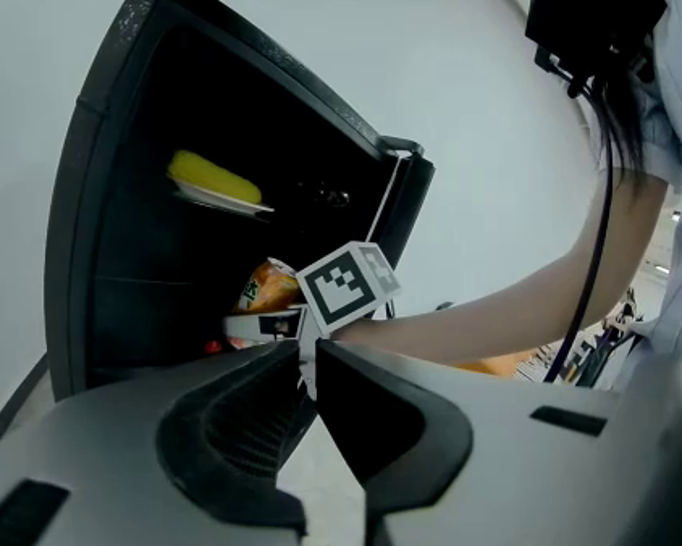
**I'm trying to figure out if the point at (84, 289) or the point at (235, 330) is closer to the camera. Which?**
point at (84, 289)

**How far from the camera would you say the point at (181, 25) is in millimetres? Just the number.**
87

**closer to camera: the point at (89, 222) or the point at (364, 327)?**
point at (89, 222)

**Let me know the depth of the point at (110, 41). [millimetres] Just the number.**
63

